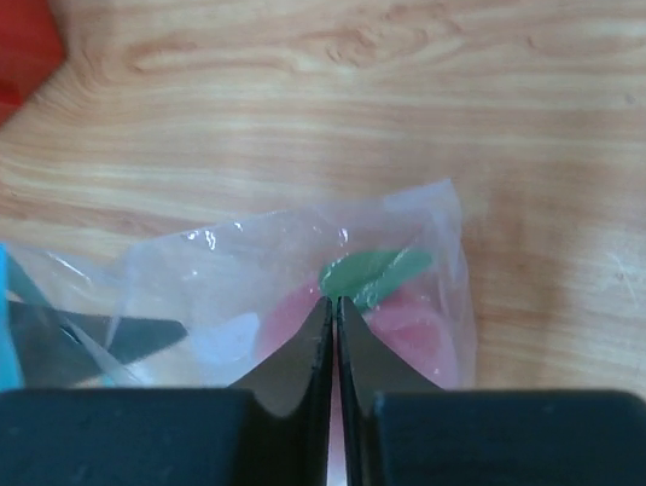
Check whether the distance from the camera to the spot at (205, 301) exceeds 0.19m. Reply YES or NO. YES
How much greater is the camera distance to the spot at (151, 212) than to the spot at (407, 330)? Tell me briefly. 0.106m farther.
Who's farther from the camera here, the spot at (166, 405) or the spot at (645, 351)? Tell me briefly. The spot at (645, 351) is further.
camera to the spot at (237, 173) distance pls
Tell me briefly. That's 0.239m.
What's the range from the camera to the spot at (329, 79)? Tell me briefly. Its depth is about 0.213m.
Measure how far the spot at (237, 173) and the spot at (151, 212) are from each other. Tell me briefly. Around 0.063m, point to point.
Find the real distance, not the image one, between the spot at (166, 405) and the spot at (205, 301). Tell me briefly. Looks like 0.219m.
